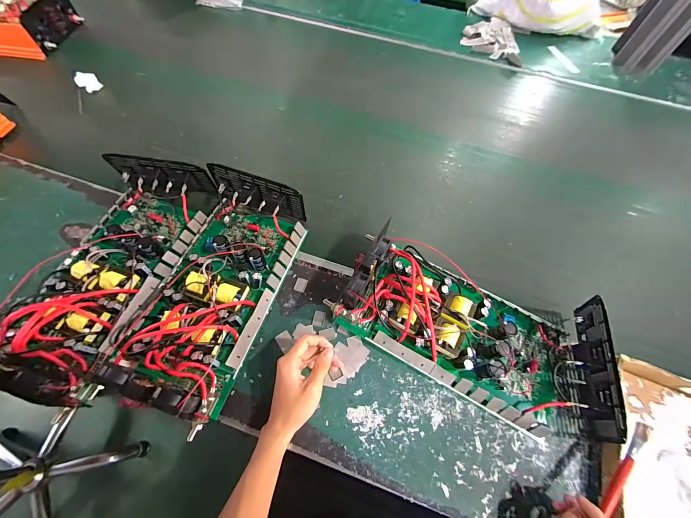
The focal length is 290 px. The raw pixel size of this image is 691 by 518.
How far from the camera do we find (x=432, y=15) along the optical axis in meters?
1.038

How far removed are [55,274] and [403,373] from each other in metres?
0.587

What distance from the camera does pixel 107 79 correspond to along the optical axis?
76.9 centimetres

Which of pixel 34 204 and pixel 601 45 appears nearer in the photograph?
pixel 34 204

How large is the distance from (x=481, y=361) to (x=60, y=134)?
1021mm

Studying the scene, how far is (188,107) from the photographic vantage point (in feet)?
2.304

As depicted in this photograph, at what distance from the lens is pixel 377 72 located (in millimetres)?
910

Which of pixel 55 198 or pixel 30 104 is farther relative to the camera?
pixel 30 104

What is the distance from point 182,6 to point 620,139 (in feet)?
4.448

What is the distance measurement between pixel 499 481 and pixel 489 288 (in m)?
0.286

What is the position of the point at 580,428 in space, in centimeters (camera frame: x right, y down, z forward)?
(33.7, 24.3, 42.1)

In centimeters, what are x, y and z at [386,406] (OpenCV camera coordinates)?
(5.9, 21.3, 42.4)

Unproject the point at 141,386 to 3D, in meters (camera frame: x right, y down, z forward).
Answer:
(-0.254, 0.159, 0.365)

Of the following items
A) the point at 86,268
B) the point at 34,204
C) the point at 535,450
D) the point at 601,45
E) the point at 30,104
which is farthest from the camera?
the point at 601,45

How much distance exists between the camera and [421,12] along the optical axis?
104.2cm

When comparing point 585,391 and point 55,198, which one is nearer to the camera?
point 585,391

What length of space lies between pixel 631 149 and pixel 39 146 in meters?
1.427

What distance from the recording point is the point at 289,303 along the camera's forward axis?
19.42 inches

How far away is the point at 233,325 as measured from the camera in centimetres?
44.6

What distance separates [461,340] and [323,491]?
1.192ft

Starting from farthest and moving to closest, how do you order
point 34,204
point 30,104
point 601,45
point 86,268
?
point 601,45 > point 30,104 > point 34,204 > point 86,268

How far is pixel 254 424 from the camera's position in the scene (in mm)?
412

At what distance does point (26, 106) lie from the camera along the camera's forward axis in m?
0.711
